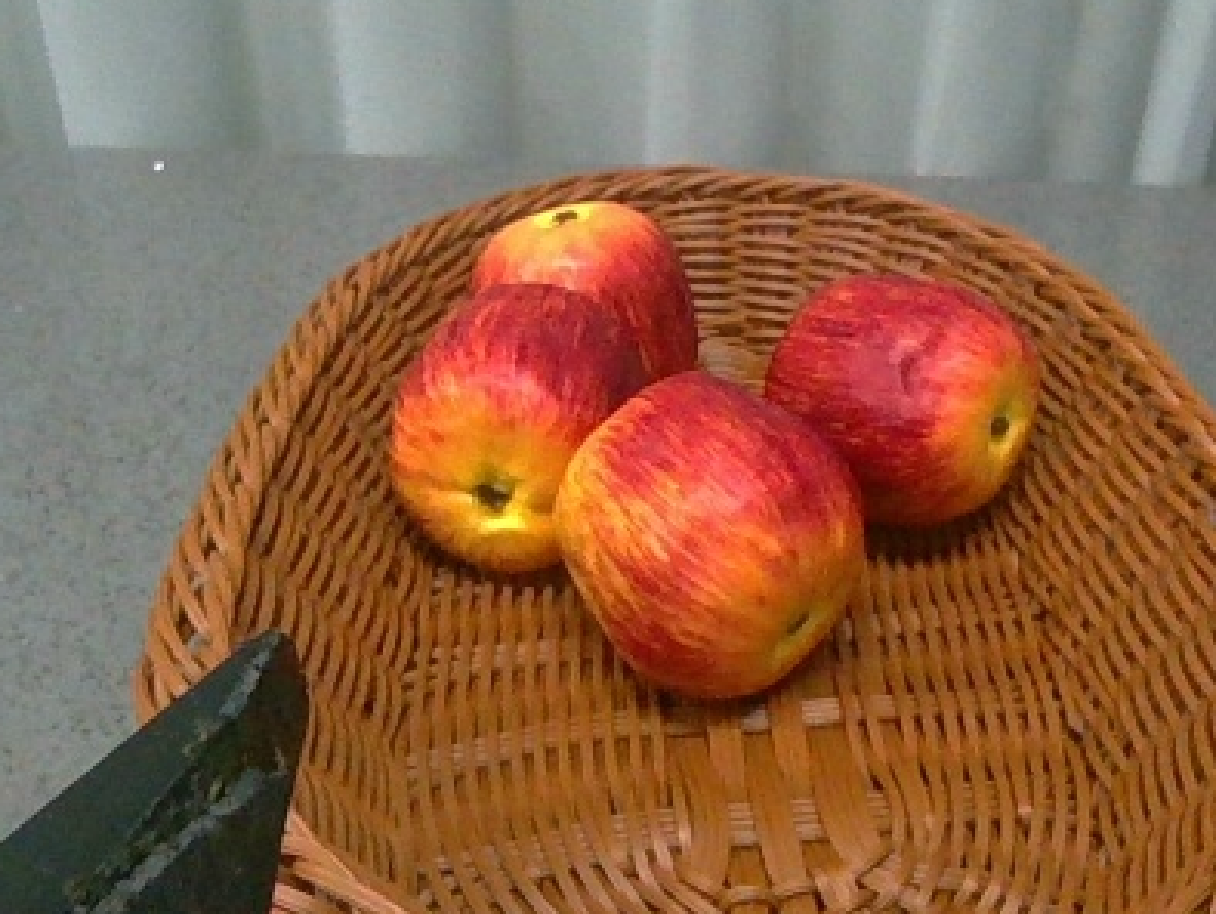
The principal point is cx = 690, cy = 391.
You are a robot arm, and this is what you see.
<question>Please state where the apple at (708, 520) is relative to the camera as three numbers (x, y, z) in inches, using axes x right, y down, z forward.</question>
<answer>[0.1, 1.1, 10.2]</answer>
